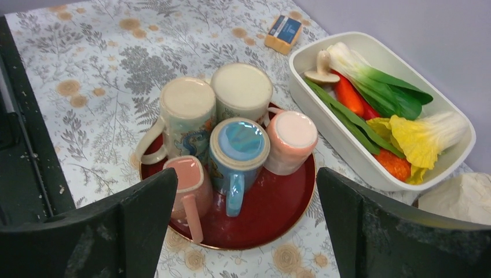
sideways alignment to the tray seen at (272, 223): right: 41 millimeters
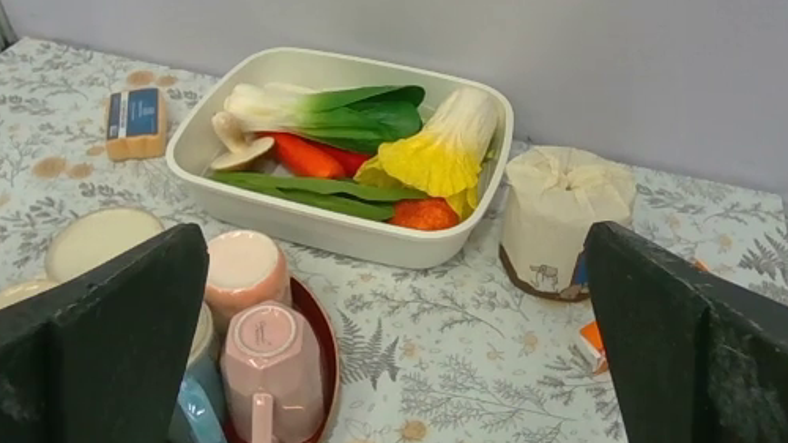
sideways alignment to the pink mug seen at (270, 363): left: 94 millimeters
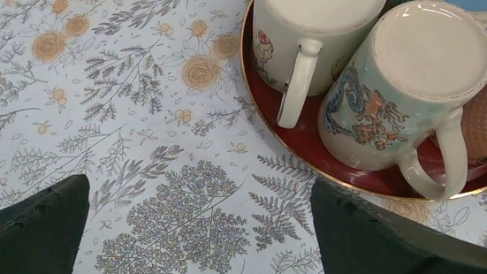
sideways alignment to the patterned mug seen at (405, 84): right: 126 millimeters
